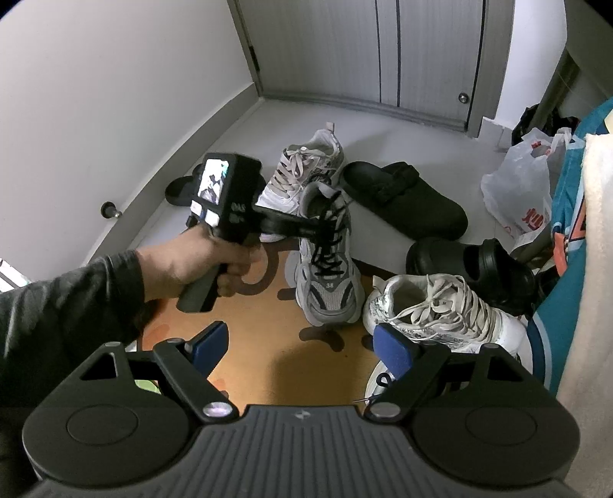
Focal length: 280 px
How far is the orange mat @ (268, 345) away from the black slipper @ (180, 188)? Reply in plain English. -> roughly 451 millimeters
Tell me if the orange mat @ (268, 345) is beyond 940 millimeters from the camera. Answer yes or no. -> No
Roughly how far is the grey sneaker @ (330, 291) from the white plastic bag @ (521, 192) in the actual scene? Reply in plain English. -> That's roughly 408 millimeters.
